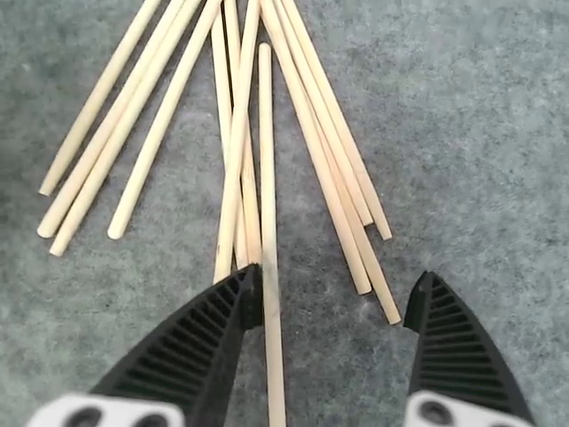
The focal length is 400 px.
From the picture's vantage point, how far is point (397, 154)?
17.6 cm

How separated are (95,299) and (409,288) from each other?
121 mm

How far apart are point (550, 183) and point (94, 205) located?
0.19 m

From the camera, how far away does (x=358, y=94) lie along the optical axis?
0.18 metres

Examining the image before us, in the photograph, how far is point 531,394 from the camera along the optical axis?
15.1 cm

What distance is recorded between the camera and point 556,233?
0.555ft

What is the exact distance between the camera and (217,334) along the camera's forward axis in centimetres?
10.3

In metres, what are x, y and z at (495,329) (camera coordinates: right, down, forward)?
(0.083, 0.046, 0.157)

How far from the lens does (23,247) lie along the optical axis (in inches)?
6.14

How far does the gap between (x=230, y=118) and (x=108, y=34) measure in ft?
0.23

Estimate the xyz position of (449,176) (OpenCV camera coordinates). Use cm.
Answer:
(7.3, -1.5, 17.4)

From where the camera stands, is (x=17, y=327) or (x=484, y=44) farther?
(x=484, y=44)

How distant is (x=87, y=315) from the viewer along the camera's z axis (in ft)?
0.49

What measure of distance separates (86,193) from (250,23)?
4.07 inches

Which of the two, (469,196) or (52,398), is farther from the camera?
(469,196)

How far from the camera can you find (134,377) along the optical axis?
8.4cm

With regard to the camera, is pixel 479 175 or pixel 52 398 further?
pixel 479 175

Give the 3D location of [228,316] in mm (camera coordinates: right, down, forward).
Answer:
(-14, 29, 111)

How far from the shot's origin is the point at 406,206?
16.9cm

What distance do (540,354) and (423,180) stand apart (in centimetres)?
8.1

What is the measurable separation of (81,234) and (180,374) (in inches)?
3.72
